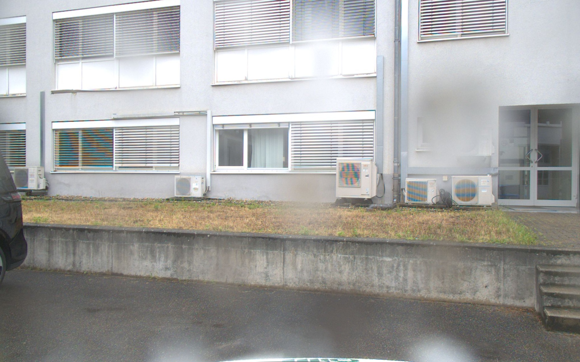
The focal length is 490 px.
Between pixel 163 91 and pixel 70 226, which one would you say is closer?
pixel 70 226

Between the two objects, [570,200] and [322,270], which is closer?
[322,270]

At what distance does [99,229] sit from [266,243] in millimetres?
2704

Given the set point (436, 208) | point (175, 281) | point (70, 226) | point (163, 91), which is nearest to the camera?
point (175, 281)

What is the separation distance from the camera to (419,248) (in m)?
5.90

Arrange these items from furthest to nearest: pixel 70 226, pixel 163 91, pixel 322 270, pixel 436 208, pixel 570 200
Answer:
1. pixel 163 91
2. pixel 570 200
3. pixel 436 208
4. pixel 70 226
5. pixel 322 270

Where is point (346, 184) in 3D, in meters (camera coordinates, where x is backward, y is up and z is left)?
(-11.28, -0.14, -1.20)

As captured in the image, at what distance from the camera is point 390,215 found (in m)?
9.21

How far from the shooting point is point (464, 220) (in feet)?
27.3

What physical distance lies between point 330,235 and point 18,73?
42.0ft

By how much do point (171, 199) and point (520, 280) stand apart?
905cm

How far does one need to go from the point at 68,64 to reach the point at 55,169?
117 inches

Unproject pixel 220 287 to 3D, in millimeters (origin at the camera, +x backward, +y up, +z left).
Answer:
(-6540, -1401, 989)

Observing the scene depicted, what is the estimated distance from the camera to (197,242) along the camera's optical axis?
682 centimetres

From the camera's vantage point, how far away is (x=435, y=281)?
19.1 ft

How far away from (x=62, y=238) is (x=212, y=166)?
5.63 meters

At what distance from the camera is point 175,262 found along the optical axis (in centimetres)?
688

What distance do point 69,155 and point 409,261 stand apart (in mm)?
13568

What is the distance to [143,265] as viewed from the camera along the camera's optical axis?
7.07 m

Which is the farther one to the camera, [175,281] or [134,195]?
[134,195]

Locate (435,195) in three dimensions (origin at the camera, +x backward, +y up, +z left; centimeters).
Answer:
(-1066, -35, -308)

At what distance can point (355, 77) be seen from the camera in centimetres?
1167

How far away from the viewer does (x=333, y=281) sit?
6226 mm
